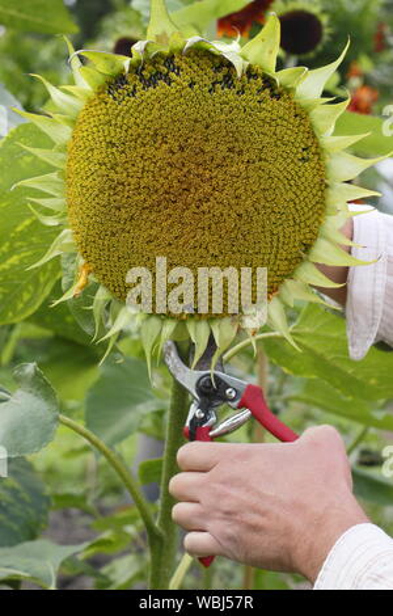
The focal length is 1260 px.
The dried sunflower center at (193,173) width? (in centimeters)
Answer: 14.5 centimeters
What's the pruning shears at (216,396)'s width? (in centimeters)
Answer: 5.2 centimeters
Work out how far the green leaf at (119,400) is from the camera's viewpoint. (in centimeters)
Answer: 110.6 centimeters
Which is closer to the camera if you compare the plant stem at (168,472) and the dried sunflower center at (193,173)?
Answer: the dried sunflower center
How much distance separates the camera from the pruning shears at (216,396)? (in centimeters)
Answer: 80.4 centimeters
